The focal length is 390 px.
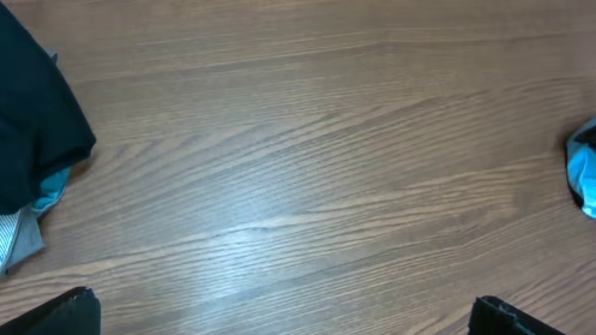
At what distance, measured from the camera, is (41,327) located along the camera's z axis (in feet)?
0.236

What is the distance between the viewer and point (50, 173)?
34.4 centimetres

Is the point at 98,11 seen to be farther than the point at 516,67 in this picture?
No

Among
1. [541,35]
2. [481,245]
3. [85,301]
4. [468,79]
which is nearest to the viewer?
[85,301]

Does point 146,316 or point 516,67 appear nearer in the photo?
point 146,316

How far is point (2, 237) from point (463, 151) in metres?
0.558

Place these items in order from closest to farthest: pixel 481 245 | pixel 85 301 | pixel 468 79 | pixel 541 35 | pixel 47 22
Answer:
1. pixel 85 301
2. pixel 47 22
3. pixel 481 245
4. pixel 468 79
5. pixel 541 35

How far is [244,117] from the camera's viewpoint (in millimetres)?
493

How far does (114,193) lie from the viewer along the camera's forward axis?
42.1 centimetres

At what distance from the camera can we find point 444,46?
0.627 metres

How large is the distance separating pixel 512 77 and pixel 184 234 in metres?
0.570

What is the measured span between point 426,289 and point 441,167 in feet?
0.558

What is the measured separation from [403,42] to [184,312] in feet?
1.604

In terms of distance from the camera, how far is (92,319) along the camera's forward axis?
0.093 meters

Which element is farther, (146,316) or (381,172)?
(381,172)

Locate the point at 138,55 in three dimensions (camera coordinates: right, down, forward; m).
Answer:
(-0.200, -0.139, 0.481)

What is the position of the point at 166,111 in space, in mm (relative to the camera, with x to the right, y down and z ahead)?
(-160, -68, 468)

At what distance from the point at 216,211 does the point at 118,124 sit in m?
0.154

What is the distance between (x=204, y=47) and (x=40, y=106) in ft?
0.757

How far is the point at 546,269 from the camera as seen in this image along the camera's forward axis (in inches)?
21.26

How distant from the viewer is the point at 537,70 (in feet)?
2.187

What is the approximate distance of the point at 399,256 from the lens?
0.489m

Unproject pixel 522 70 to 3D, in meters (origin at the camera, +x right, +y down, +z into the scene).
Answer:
(0.373, -0.162, 0.657)
